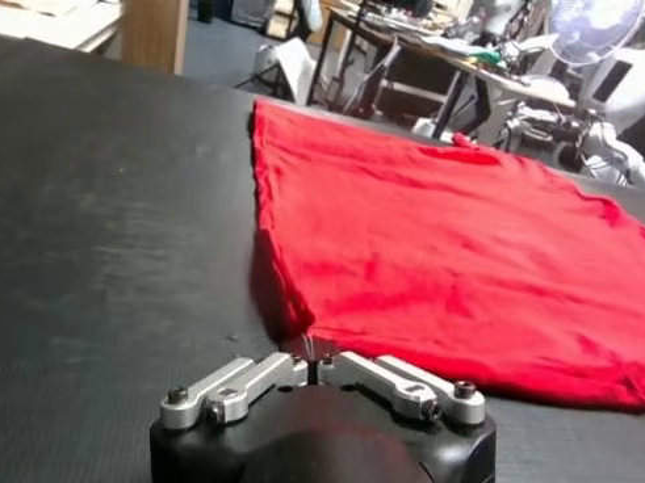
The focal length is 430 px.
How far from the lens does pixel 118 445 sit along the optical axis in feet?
0.522

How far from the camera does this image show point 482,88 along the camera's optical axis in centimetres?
302.3

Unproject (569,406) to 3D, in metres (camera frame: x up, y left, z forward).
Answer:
(-0.098, -0.146, 0.264)

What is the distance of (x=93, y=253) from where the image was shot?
0.240m

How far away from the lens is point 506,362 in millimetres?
262

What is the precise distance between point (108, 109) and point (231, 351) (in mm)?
316

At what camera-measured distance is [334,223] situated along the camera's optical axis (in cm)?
35.6

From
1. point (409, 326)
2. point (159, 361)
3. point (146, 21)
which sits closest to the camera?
point (159, 361)

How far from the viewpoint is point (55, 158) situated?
31.1cm

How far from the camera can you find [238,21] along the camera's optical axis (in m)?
5.641

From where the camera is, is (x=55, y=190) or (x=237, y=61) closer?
(x=55, y=190)

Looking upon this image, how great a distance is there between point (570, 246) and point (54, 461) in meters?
0.492

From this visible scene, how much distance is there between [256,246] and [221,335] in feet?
0.298

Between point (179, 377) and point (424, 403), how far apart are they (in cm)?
10.8

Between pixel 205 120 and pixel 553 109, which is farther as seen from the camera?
pixel 553 109

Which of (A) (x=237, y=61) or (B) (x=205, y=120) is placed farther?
(A) (x=237, y=61)

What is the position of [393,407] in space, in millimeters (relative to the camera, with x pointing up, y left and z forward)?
(-64, -27, 168)

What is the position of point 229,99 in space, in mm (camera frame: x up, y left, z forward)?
(181, 119, 543)

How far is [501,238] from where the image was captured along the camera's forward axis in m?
0.432

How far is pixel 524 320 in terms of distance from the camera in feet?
1.034

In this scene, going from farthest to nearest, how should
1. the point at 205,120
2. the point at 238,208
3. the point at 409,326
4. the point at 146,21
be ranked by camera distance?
the point at 146,21, the point at 205,120, the point at 238,208, the point at 409,326

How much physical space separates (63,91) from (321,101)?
316.9 centimetres

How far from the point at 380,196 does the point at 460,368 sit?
22.1 centimetres
